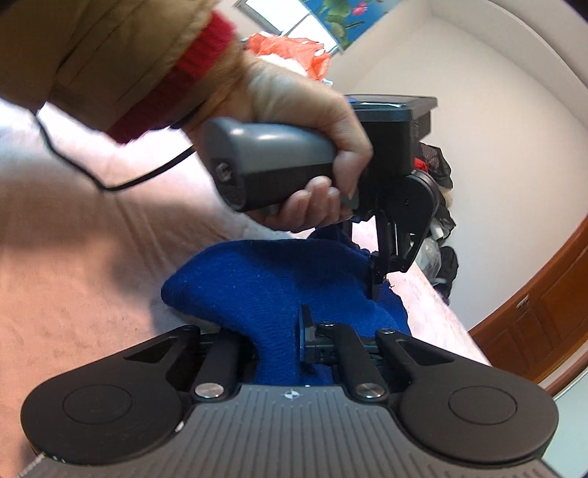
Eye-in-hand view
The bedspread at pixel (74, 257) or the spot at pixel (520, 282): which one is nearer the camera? the bedspread at pixel (74, 257)
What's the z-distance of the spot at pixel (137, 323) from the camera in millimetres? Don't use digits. one hundred thirty millimetres
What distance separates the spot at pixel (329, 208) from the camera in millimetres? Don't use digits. one hundred sixty-seven millimetres
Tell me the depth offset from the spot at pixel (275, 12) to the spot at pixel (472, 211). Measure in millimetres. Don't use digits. three hundred thirty-seven millimetres
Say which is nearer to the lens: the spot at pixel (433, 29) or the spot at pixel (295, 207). the spot at pixel (295, 207)
